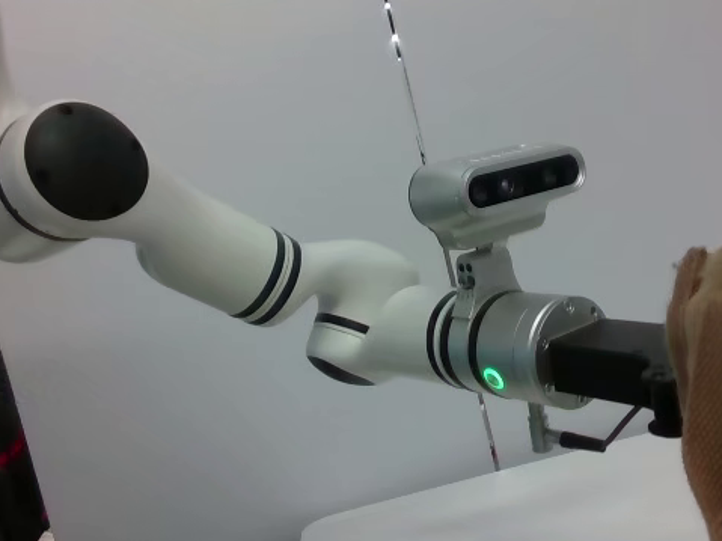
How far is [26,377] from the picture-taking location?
0.800 meters

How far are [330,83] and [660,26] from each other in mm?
305

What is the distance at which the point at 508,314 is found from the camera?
0.514 meters

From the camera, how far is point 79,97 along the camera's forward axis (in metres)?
0.796

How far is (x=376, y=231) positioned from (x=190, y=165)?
17.1cm

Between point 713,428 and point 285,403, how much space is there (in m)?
0.559

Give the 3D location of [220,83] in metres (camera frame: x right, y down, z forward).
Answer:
(-0.121, -0.162, 0.804)

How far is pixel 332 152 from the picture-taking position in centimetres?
81.3

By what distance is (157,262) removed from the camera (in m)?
0.541

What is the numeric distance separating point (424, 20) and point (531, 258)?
0.767ft

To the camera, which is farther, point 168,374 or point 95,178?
point 168,374

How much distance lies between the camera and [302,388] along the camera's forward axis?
2.697ft

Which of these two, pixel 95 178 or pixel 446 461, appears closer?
pixel 95 178

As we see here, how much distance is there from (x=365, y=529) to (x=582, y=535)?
196 mm

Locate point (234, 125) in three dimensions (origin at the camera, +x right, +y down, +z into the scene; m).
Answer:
(-0.110, -0.126, 0.807)

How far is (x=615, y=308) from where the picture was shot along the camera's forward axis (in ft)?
2.752

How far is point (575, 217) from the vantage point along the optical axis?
83.2cm

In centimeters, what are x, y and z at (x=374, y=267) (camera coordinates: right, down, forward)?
(0.9, -0.2, 61.7)

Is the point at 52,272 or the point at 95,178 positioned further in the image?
the point at 52,272

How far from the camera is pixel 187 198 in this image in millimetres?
531

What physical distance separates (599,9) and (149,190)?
49.5cm
